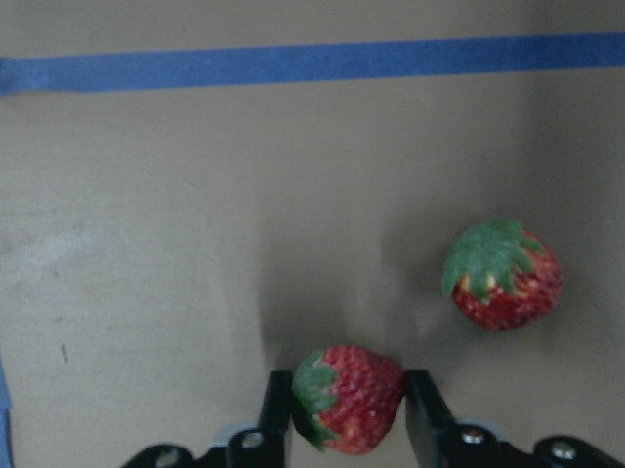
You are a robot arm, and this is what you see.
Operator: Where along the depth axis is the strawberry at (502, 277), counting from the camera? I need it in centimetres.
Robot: 12 centimetres.
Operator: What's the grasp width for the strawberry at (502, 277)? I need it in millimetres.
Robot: 30 millimetres.
